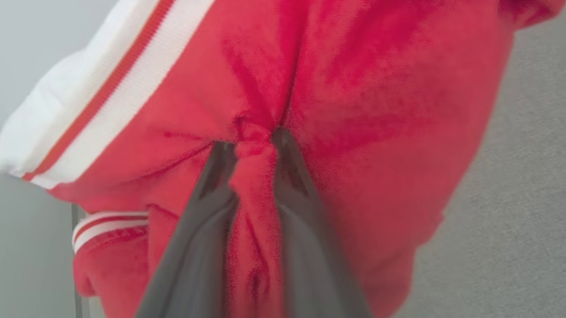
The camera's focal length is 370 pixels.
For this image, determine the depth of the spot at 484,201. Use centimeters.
About 32.8 cm from the camera.
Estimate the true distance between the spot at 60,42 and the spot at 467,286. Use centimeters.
My estimate is 54.7 cm.
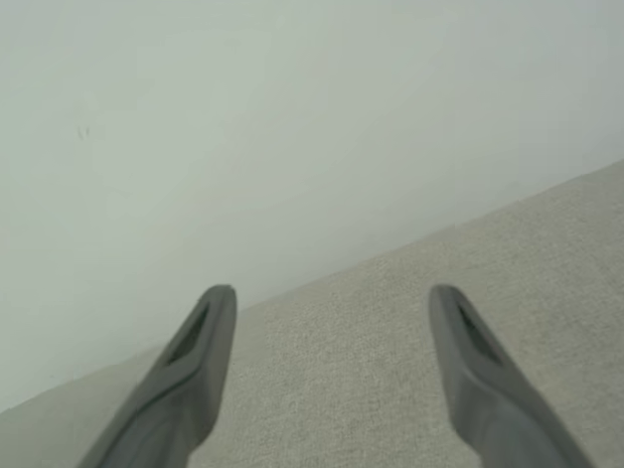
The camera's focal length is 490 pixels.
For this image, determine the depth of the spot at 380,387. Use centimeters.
About 29.9 cm from the camera.
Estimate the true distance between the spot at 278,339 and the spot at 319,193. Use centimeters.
My estimate is 27.3 cm.
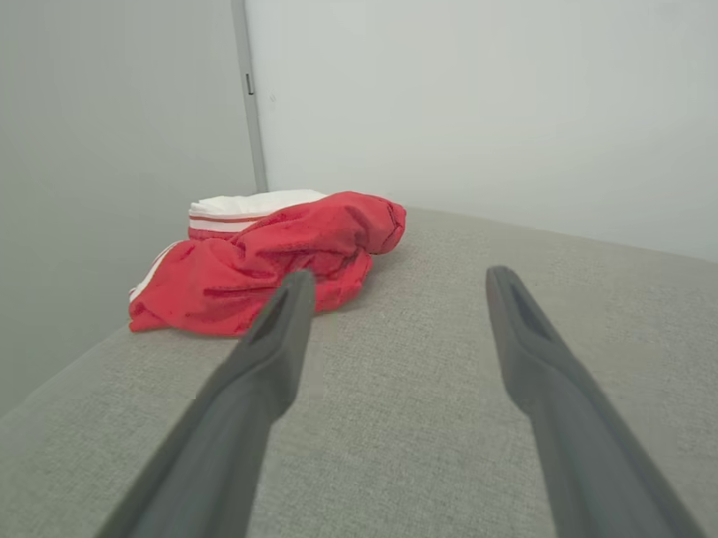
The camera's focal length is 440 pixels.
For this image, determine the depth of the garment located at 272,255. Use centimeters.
About 32.8 cm from the camera.
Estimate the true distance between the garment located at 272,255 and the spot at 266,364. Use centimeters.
My estimate is 25.1 cm.
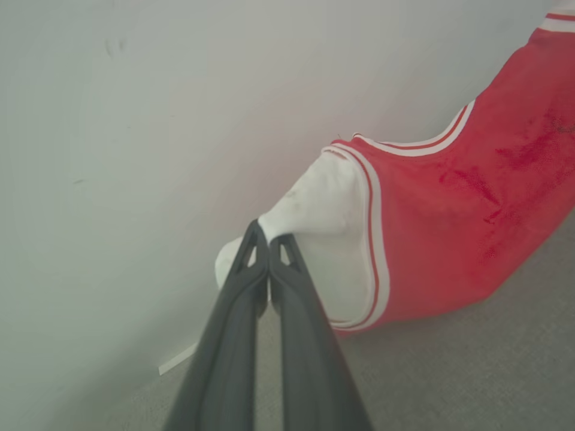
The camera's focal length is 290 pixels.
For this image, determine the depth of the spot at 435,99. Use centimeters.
About 41.0 cm from the camera.
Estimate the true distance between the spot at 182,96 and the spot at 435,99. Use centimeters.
My estimate is 34.1 cm.
